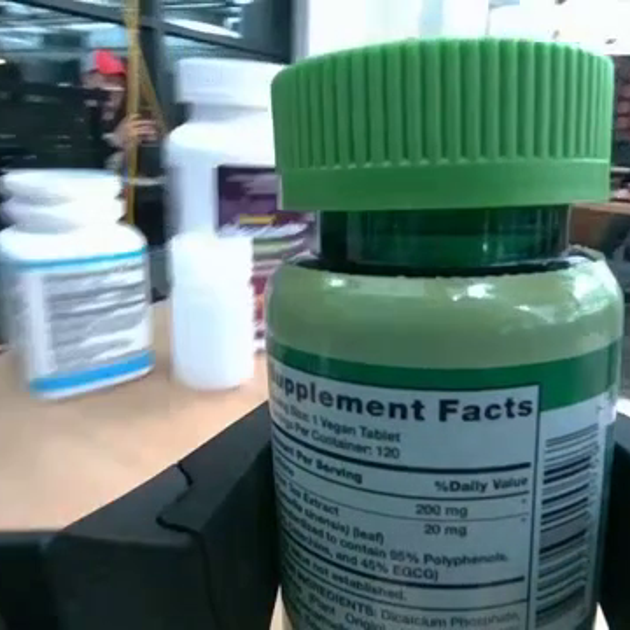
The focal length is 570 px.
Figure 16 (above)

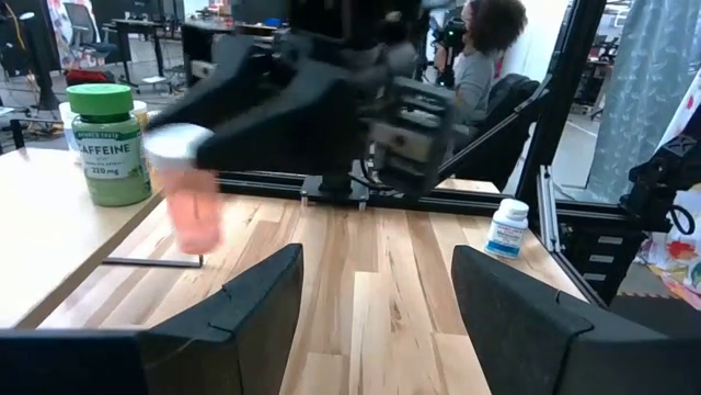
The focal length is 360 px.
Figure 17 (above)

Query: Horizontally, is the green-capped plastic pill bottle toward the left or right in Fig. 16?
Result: right
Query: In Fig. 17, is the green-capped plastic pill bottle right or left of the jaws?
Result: left
